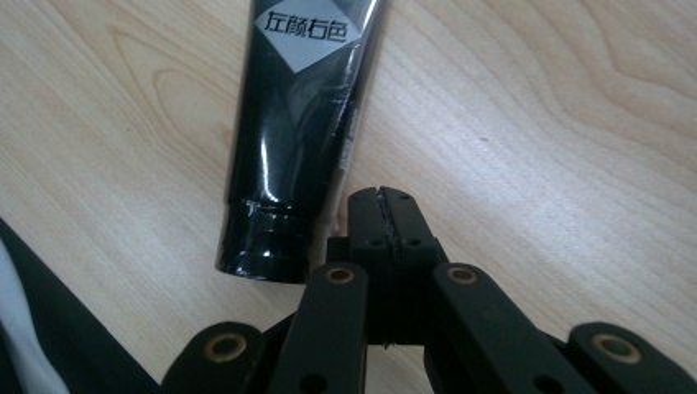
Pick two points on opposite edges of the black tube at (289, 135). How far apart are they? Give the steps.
True span ≈ 4.1 cm
Opposite edges: (238, 128), (352, 144)
Span in pixels = √((352 - 238)² + (144 - 128)²) = 115 px
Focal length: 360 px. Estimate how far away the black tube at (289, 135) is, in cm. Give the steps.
Depth = focal length × true span / span in pixels = 360 × 4.1 / 115 = 12.8 cm
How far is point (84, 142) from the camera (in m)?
0.162
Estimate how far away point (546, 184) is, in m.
0.140
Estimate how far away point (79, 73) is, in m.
0.163
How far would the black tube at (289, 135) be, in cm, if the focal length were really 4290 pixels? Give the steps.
Depth = focal length × true span / span in pixels = 4290 × 4.1 / 115 = 152.9 cm
